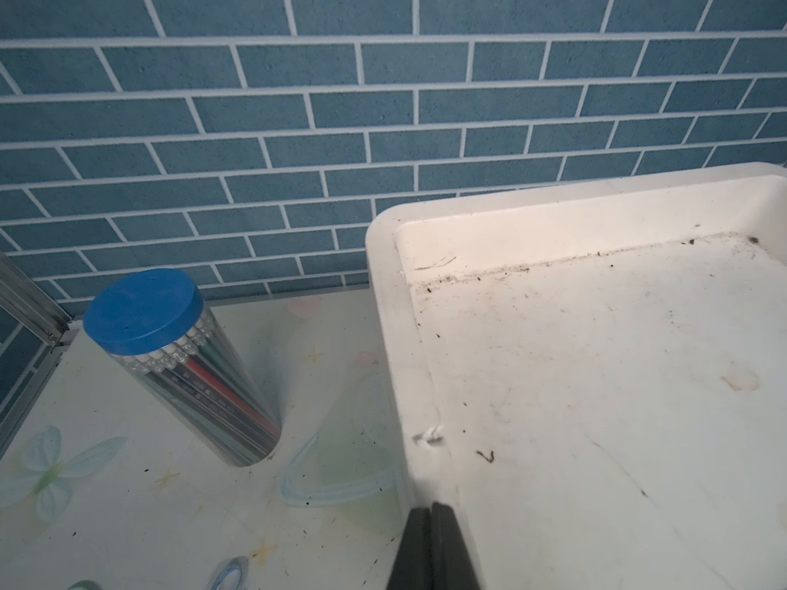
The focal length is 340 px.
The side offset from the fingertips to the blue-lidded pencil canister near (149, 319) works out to 0.188 metres to the left.
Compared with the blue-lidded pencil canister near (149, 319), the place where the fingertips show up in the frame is lower.
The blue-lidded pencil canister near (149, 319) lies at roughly 0.225 metres from the camera.
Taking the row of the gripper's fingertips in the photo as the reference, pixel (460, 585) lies below it.
